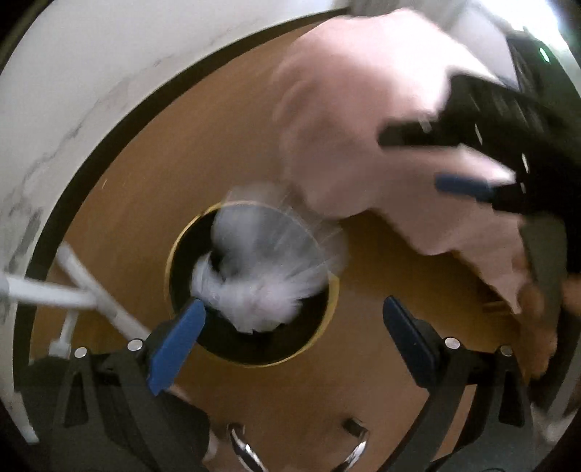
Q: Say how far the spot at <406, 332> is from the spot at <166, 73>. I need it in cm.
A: 84.1
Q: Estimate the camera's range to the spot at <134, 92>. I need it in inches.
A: 17.4
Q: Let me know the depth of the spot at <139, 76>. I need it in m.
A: 0.411
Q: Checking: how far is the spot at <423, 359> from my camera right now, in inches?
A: 2.5
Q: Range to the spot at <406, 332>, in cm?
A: 8.1
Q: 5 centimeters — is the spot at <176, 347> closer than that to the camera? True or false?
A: false
